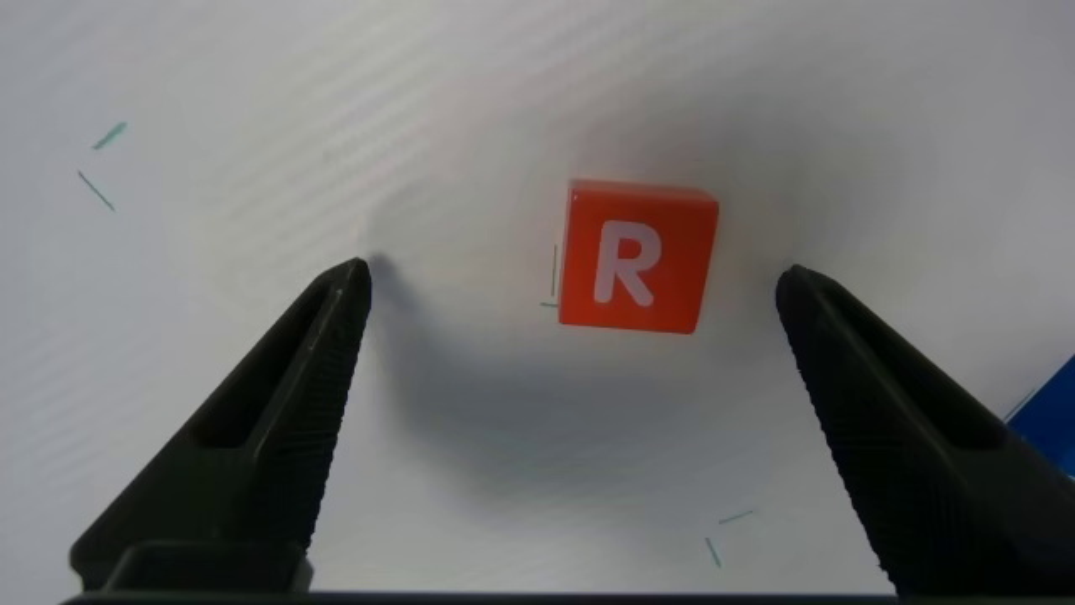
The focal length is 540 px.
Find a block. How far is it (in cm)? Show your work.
Position in the image: (640, 236)
Edge pixels: (565, 251), (708, 263)
Apparent size = sqrt((708 - 565)**2 + (263 - 251)**2) = 144 px
Physical size ~ 2.9 cm
Depth = focal length * physical size / apparent size = 540 * 2.9 / 144 = 10.9 cm
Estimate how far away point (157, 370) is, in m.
0.140
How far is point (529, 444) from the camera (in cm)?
14.5
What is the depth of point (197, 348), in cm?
13.8
